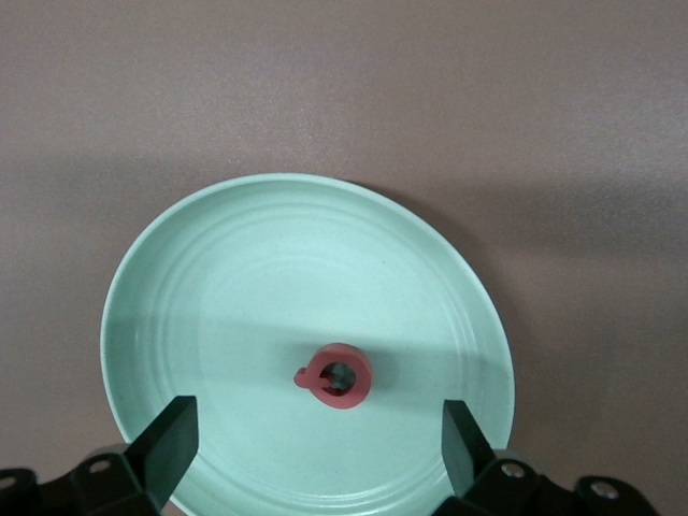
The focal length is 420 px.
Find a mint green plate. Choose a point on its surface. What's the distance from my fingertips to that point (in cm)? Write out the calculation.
Where the fingertips would meet: at (321, 420), depth: about 16.4 cm
Mint green plate: at (263, 269), depth: about 20.9 cm
Forward = object depth - fingertip depth = 20.9 - 16.4 = 4.5 cm
Right of the fingertips: about -3.2 cm
Down from the fingertips: about -5.9 cm
Distance = sqrt(forward^2 + right^2 + down^2) = sqrt(4.5^2 + (-3.2)^2 + (-5.9)^2) = 8.1 cm
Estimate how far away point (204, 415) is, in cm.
23.3
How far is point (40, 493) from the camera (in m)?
0.102
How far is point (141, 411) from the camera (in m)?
0.223
